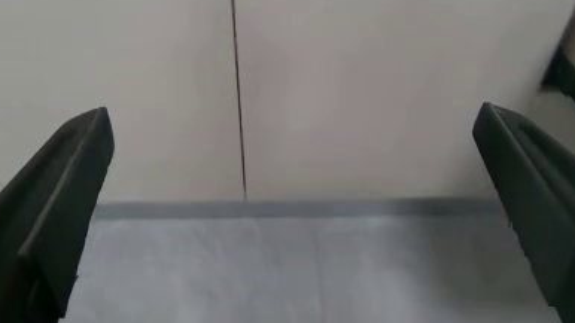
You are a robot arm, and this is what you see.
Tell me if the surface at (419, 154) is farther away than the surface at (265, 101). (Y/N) Y.
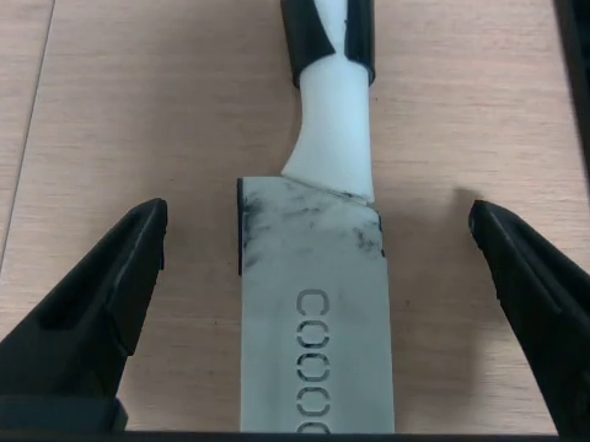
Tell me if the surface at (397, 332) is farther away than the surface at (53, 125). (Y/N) N.
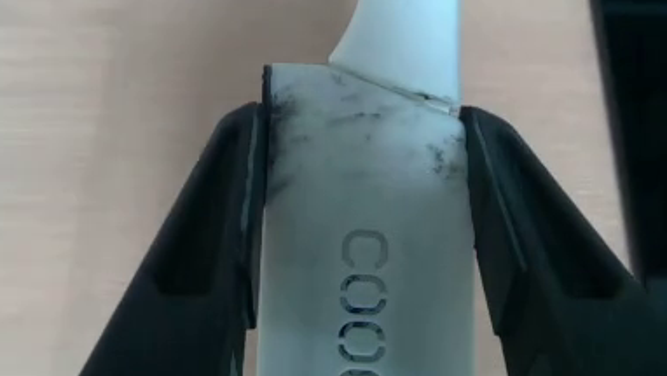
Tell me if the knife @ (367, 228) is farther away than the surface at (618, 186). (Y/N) N.
